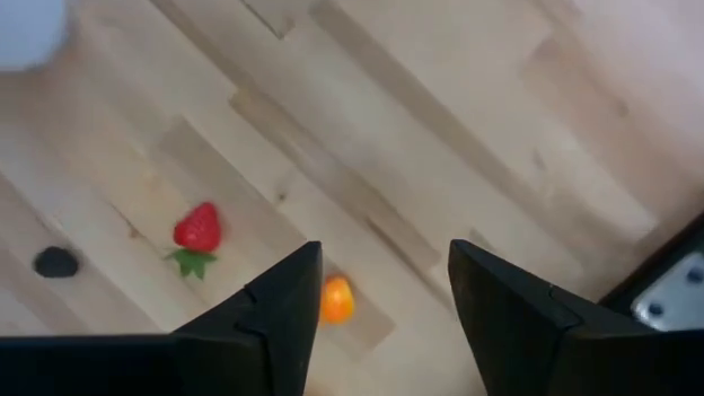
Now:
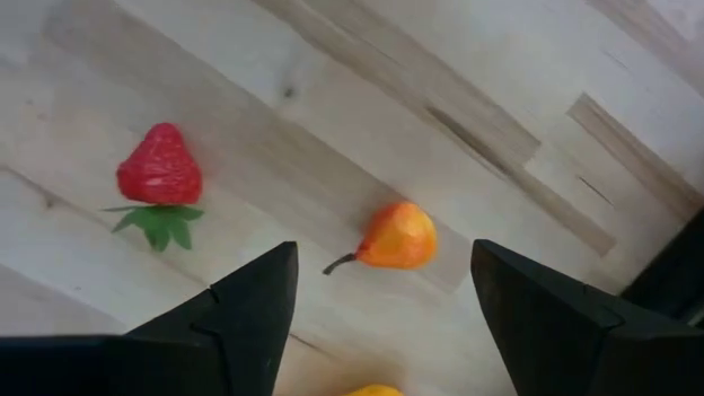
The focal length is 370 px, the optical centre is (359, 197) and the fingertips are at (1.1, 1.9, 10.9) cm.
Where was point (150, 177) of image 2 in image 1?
[190, 232]
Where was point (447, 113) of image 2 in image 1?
[379, 226]
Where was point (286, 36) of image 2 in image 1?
[286, 165]
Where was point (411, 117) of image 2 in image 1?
[355, 225]
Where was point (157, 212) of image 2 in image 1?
[189, 254]
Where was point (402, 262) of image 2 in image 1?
[330, 318]
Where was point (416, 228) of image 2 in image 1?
[340, 296]
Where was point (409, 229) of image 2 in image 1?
[336, 296]
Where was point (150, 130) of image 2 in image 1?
[198, 205]
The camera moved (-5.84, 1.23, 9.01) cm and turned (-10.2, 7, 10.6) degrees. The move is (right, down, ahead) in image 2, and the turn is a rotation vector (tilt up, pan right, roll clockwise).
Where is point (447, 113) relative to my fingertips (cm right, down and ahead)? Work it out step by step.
Same point in image 1: (379, 226)
Lens distortion: small
Without the rotation = (379, 226) rotated by (10.2, -7, -10.6) degrees = (333, 160)
Disparity in x = 333 - 447 = -114 px
Pixels from centre = 333 - 359 = -26 px
Depth = (focal length * move right - pixels from centre * move ahead) / disparity = (370 * (-5.84) - (-26) * 9.01) / (-114) = (-2160.8 - (-234.26)) / (-114) = -1926.54 / (-114) = 16.9 cm
Right of the camera = (x - centre x) * depth / focal length = (447 - 359) * 16.9 / 370 = 4.0 cm
Down from the camera = (y - centre y) * depth / focal length = (113 - 197) * 16.9 / 370 = -3.8 cm
From the fingertips = (right, down, depth) - fingertips = (4.0, -3.8, 16.9) - (1.1, 1.9, 10.9) = (2.9, -5.7, 6.0) cm
If I closed now, would that point be between the fingertips? no
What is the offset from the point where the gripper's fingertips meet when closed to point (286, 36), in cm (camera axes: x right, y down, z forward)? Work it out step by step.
Same point in image 1: (286, 165)
Lens distortion: small
Without the rotation = (286, 165) rotated by (10.2, -7, -10.6) degrees = (224, 114)
Disparity in y = 114 - 36 = 78 px
Pixels from centre = 114 - 197 = -83 px
Depth = (focal length * move down - pixels from centre * move ahead) / disparity = (370 * 1.23 - (-83) * 9.01) / 78 = (455.1 - (-747.83)) / 78 = 1202.93 / 78 = 15.4 cm
Right of the camera = (x - centre x) * depth / focal length = (286 - 359) * 15.4 / 370 = -3.0 cm
Down from the camera = (y - centre y) * depth / focal length = (36 - 197) * 15.4 / 370 = -6.7 cm
From the fingertips = (right, down, depth) - fingertips = (-3.0, -6.7, 15.4) - (1.1, 1.9, 10.9) = (-4.1, -8.6, 4.5) cm
If I closed now, would that point be between the fingertips? no
